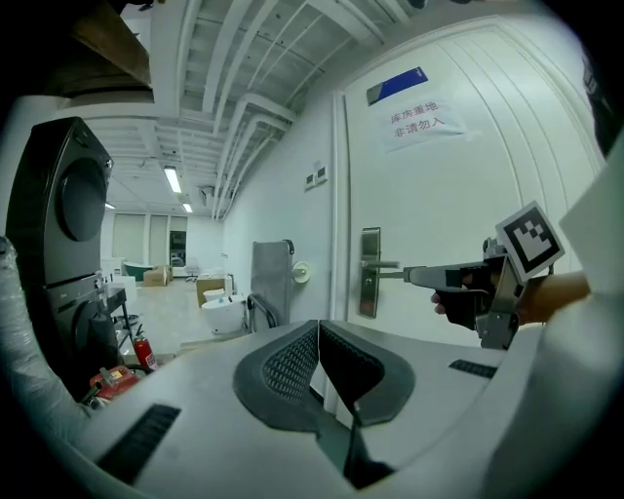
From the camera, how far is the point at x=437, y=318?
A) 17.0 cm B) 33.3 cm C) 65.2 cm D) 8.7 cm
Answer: B) 33.3 cm
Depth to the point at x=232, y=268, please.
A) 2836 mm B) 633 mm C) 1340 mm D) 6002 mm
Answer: A) 2836 mm
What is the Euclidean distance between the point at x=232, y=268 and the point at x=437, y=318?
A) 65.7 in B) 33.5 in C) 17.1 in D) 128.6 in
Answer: D) 128.6 in
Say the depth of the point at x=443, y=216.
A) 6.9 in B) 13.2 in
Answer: B) 13.2 in
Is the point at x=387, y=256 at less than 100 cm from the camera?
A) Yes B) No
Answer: A) Yes
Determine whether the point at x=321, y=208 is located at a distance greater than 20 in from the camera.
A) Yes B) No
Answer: A) Yes
